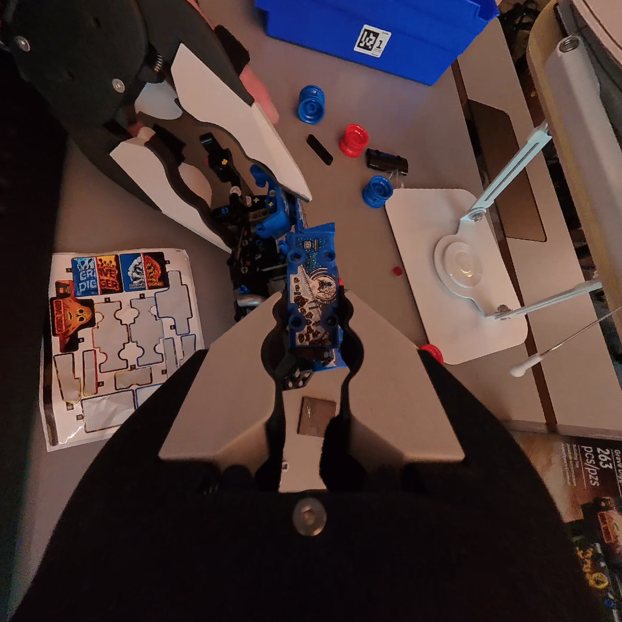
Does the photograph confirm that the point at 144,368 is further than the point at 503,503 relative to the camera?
Yes

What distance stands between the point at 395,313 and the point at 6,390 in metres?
0.318

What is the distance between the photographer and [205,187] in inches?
9.17

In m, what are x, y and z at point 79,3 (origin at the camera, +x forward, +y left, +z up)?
(0.135, 0.106, 0.140)

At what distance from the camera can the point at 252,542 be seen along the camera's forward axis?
45 mm

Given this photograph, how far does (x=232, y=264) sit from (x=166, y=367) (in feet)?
0.334

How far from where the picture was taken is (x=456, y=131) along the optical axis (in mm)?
448

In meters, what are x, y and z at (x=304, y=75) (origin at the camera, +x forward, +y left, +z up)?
(0.369, 0.009, 0.296)

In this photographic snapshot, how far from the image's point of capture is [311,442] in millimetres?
246

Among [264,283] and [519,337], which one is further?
[519,337]

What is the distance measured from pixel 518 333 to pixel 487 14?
0.409 metres

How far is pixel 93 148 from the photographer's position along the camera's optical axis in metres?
0.176

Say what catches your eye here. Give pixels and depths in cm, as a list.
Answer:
- panel [313, 292]: 13.3 cm

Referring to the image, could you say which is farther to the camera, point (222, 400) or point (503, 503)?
point (222, 400)

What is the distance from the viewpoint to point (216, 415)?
7.1cm

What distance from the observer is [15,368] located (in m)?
0.184

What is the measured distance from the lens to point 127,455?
6.2 cm

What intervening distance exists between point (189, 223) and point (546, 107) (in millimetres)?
294
